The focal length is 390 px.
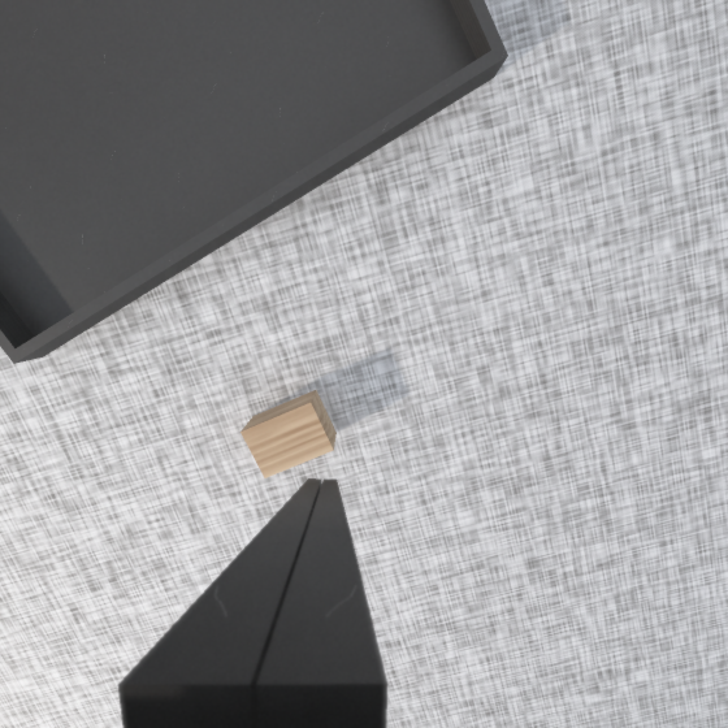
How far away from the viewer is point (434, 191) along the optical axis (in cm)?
18.9

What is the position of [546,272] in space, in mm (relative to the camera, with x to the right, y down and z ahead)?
(93, -46, 197)

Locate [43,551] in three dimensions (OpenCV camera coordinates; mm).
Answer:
(-186, 109, 226)

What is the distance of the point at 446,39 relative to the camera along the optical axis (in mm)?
173

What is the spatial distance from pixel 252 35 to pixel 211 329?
13.4 centimetres

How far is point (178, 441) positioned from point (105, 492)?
2.09 inches

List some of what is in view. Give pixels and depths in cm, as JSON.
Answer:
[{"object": "tray", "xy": [194, 130], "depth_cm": 18.0}, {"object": "block", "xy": [290, 434], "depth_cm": 18.9}]

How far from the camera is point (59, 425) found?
21.1 cm

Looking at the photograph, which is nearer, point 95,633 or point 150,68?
point 150,68

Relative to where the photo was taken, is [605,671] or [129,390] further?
[605,671]

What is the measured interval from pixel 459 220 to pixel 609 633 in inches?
10.44

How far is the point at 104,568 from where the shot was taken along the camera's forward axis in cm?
22.9

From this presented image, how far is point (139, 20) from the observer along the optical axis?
0.171 metres

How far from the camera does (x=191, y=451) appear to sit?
0.215m

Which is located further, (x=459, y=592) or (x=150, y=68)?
(x=459, y=592)

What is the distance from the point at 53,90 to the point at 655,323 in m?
0.311

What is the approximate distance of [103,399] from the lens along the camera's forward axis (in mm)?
208

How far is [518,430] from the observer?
0.214 meters
